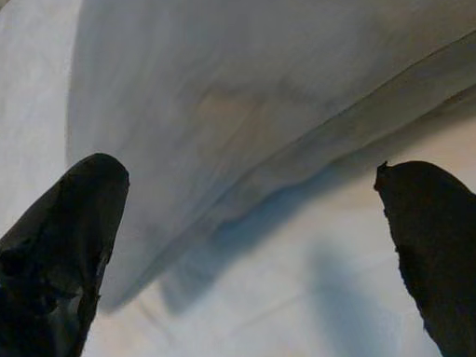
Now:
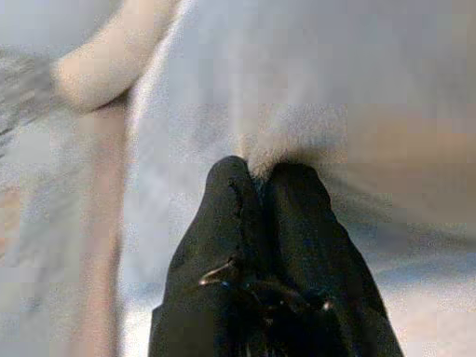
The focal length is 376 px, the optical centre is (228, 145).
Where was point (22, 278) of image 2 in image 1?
out of view
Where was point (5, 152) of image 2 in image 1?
out of view
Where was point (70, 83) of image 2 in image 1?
out of view
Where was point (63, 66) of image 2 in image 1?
out of view
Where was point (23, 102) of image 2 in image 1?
out of view
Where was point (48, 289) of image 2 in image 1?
out of view
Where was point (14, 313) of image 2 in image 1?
out of view
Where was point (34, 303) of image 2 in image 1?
out of view
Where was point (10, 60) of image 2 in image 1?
out of view
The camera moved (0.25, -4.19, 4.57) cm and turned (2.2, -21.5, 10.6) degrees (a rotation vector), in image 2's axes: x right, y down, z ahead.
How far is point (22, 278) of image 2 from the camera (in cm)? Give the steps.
Match in image 1: out of view, so can't triangulate
Depth ≈ 59.2 cm
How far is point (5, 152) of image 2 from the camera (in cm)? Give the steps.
Match in image 1: out of view, so can't triangulate
Depth ≈ 78.4 cm
